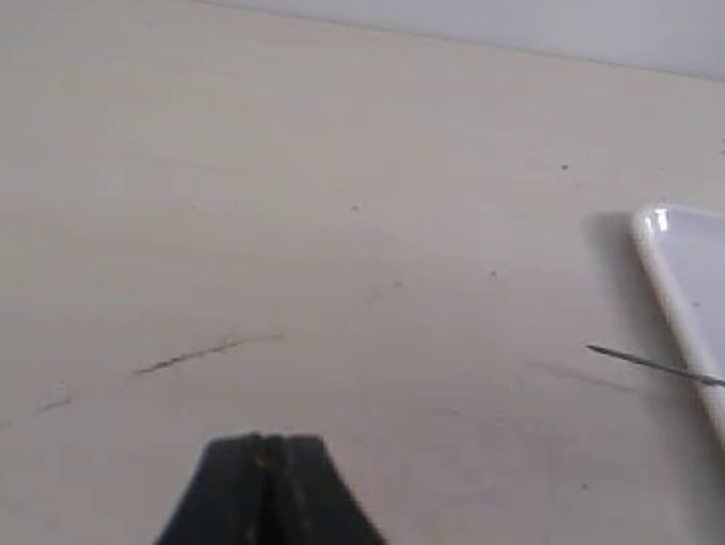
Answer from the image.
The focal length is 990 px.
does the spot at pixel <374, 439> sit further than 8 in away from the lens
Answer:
yes
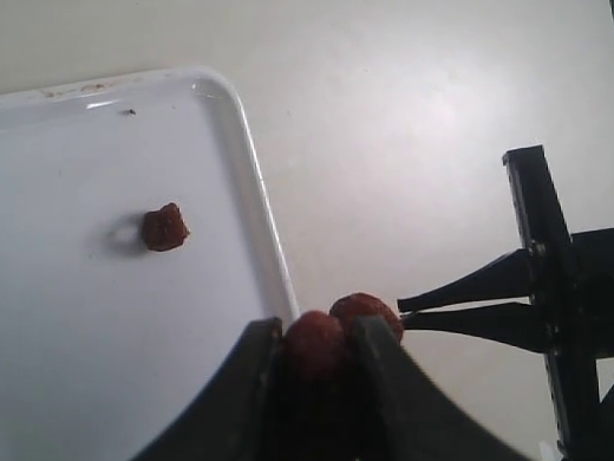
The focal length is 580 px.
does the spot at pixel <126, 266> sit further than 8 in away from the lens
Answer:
yes
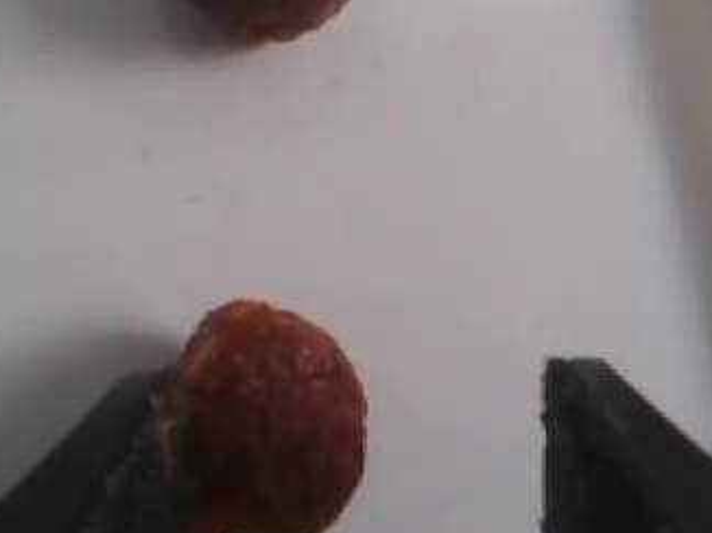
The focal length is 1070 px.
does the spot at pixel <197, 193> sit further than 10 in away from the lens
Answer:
no
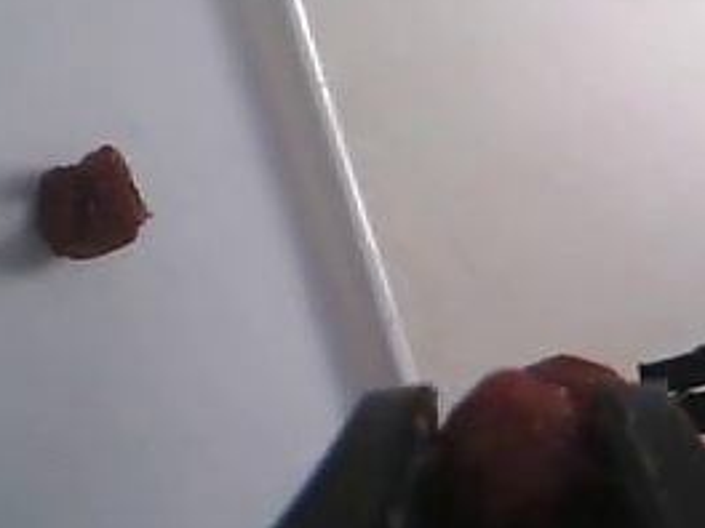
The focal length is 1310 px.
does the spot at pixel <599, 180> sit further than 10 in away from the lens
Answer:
yes
